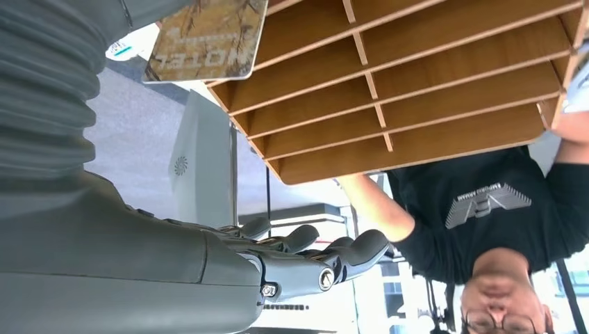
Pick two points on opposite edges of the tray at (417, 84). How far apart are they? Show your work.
True size: about 20.8 cm
Edges: (211, 92), (565, 92)
Apparent size = 565 - 211 = 354 px
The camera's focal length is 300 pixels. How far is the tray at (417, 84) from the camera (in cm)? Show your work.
Distance = focal length * true size / apparent size = 300 * 20.8 / 354 = 17.6 cm
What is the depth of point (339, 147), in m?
0.242
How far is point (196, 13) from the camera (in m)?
0.140
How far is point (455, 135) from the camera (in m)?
0.206
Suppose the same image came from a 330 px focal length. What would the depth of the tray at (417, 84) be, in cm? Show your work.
Distance = focal length * true size / apparent size = 330 * 20.8 / 354 = 19.4 cm
